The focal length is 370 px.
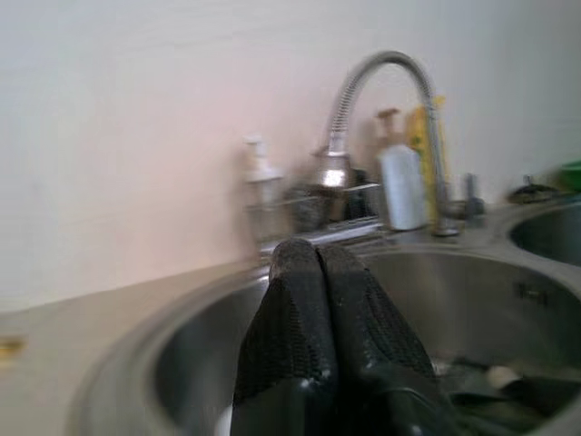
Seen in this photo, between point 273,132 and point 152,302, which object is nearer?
point 152,302

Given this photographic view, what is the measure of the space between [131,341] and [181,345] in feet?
0.161

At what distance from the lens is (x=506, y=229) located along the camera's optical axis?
511 millimetres

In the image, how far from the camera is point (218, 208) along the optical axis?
1.933ft

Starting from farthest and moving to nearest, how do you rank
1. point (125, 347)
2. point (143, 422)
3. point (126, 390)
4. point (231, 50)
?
point (231, 50) > point (125, 347) > point (126, 390) > point (143, 422)

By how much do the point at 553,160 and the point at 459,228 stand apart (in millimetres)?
345

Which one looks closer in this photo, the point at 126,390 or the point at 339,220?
the point at 126,390

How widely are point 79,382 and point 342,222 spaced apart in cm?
38.1

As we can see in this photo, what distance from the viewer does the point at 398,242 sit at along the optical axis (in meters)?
0.537

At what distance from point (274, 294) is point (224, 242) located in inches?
21.23

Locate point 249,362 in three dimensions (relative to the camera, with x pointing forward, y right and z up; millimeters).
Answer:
(62, -7, -24)

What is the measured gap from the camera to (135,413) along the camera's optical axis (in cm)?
25.2

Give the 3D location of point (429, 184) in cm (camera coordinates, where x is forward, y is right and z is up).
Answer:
(56.1, 21.0, 5.2)

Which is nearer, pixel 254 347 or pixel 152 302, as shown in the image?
pixel 254 347

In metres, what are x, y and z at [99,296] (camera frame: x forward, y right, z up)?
(0.564, -0.295, -0.118)

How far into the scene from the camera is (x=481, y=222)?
1.852 ft

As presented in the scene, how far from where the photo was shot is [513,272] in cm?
39.0

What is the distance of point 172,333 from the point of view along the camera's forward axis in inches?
15.03

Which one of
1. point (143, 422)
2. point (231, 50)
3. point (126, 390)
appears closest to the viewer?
point (143, 422)

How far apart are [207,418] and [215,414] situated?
0.046ft

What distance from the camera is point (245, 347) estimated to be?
66mm

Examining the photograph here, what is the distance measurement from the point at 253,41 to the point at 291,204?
0.262 meters

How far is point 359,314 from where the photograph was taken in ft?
0.213
